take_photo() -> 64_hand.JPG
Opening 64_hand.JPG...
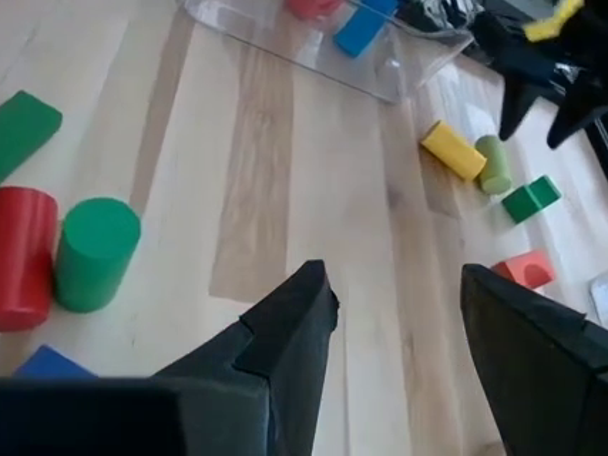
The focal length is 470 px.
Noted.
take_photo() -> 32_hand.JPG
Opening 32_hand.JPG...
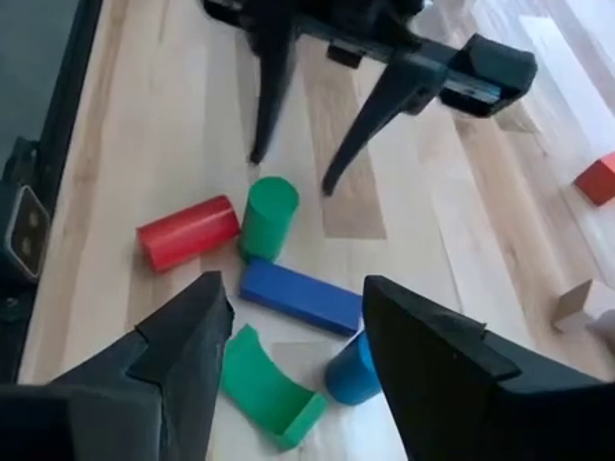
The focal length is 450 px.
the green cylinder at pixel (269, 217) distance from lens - 25.0 cm
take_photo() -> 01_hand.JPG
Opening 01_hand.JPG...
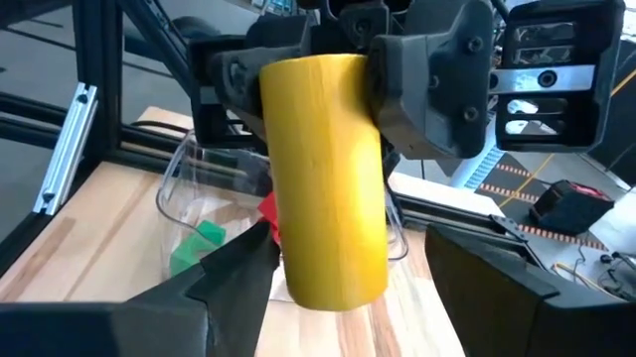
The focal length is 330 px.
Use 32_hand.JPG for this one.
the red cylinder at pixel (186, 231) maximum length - 6.1 cm
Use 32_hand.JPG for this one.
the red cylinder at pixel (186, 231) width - 2.9 cm
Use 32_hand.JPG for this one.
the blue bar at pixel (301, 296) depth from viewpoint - 27.5 cm
